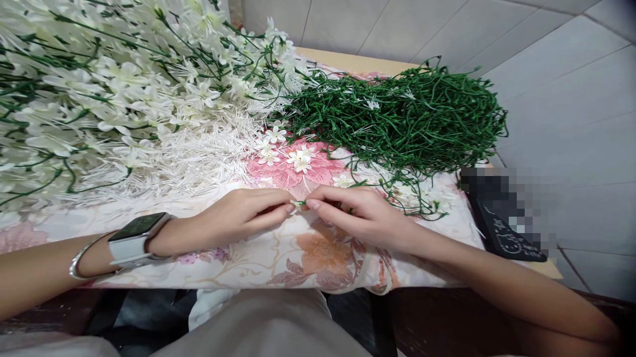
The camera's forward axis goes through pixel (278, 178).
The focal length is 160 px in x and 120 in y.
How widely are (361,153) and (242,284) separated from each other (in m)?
0.272

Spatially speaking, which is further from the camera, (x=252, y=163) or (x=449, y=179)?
(x=449, y=179)

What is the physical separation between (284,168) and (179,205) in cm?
14.9

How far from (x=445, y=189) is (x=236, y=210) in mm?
319

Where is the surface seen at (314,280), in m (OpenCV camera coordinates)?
(0.040, 0.151, 0.174)

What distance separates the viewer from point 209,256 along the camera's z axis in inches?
6.78

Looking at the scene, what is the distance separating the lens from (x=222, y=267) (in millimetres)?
169

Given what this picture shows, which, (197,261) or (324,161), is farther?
(324,161)

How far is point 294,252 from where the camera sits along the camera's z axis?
181mm

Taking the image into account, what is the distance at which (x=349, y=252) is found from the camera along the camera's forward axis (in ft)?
0.618

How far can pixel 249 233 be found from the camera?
14.3 centimetres

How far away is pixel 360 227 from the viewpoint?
5.21 inches

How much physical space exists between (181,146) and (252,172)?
0.093 m

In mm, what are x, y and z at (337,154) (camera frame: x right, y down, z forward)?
(95, -50, 249)

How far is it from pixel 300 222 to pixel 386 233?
0.092 m

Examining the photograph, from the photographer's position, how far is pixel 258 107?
21.2 cm

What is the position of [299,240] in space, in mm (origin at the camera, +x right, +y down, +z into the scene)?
(26, 100, 189)

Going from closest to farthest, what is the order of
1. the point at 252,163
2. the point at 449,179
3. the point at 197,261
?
1. the point at 197,261
2. the point at 252,163
3. the point at 449,179

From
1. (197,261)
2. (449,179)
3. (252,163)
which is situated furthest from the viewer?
(449,179)

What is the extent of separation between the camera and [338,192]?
0.488 feet

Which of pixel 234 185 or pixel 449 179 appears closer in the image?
pixel 234 185

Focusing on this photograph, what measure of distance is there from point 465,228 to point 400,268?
0.455ft

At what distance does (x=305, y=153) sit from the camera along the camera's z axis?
0.232 m
